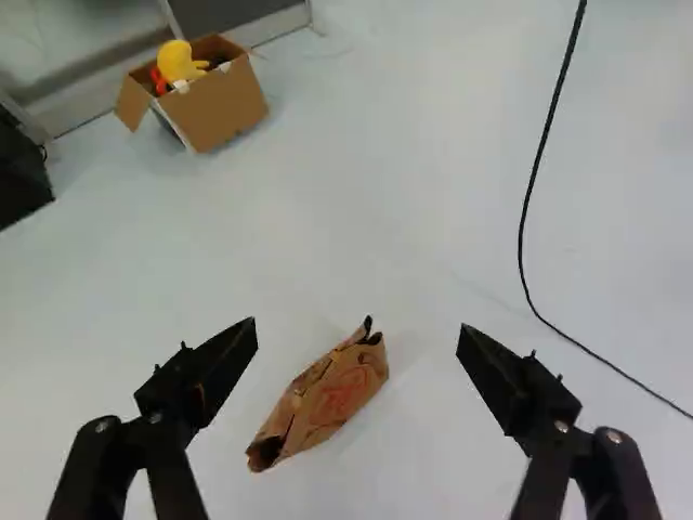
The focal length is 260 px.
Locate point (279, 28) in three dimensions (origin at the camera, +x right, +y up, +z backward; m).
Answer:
(-0.566, 1.764, -1.883)

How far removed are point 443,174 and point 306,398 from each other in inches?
47.35

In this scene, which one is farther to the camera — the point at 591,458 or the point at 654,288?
the point at 654,288

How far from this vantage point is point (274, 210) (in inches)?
48.15

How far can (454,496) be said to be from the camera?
2.517 feet

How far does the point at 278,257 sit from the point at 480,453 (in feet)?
3.326

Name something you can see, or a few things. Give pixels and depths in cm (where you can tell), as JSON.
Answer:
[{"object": "thin black cable", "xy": [521, 234]}, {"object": "open brown cardboard box", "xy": [223, 114], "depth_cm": 131.5}, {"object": "crumpled brown paper grocery bag", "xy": [329, 401], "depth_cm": 67.1}, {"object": "yellow toy", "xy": [179, 63], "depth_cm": 107.2}, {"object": "floor", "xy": [434, 465], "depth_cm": 80.2}]

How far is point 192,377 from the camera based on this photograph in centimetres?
12.3

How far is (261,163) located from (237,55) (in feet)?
1.720

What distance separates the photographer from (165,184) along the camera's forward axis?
129.1 centimetres

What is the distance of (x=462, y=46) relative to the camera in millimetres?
1865

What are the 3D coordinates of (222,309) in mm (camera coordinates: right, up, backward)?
(-527, -155, -1016)

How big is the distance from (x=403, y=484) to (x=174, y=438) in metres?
0.928

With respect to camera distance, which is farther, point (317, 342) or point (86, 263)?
point (86, 263)

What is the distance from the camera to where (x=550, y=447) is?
95mm

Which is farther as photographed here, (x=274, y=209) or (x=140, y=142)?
(x=140, y=142)

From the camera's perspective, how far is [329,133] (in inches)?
57.21

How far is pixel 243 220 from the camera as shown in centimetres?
119.8
